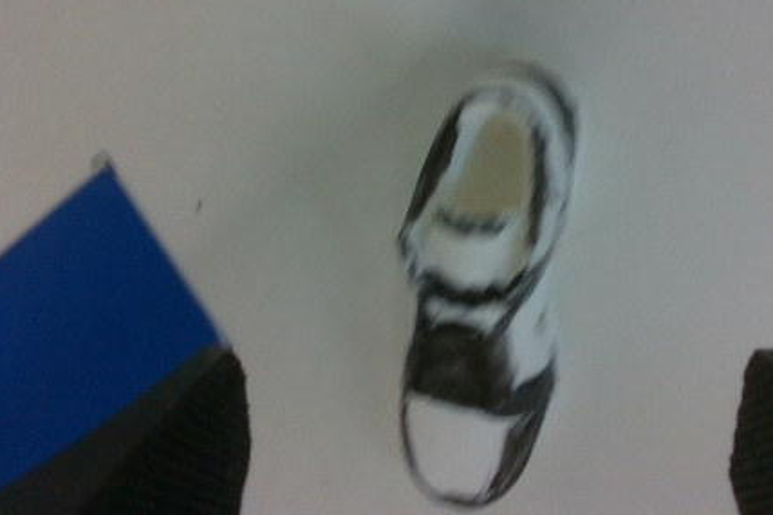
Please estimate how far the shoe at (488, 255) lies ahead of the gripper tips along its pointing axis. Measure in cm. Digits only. 11.9
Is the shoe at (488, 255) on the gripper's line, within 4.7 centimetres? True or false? true
